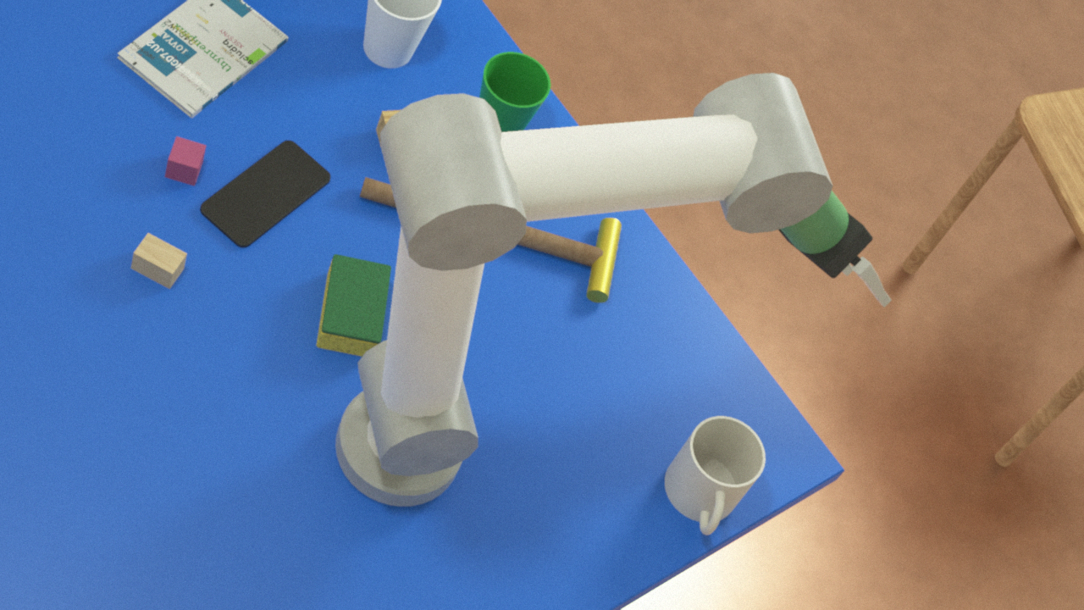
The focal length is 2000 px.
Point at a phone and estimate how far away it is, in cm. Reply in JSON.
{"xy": [265, 193], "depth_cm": 235.0}
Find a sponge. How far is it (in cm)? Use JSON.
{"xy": [353, 305], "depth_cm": 226.4}
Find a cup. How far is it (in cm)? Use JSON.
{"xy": [514, 88], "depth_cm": 248.9}
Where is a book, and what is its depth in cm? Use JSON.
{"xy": [201, 51], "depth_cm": 243.2}
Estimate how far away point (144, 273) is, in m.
2.255
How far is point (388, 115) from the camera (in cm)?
241.9
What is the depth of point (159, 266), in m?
2.233
